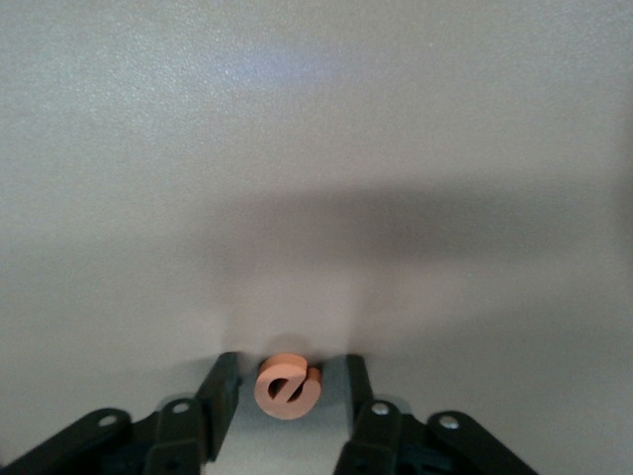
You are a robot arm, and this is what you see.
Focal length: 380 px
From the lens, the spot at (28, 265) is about 15.0 cm away.
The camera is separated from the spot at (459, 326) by 15.3 cm.
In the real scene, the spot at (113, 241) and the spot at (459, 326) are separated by 14.0 cm, point to point.
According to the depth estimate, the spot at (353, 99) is 13.5 cm from the camera.
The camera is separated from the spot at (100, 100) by 13.6 cm.
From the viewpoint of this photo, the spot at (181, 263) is 14.9 cm away.
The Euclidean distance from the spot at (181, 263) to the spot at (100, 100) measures 6.6 cm.
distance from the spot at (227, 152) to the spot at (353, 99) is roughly 4.9 cm
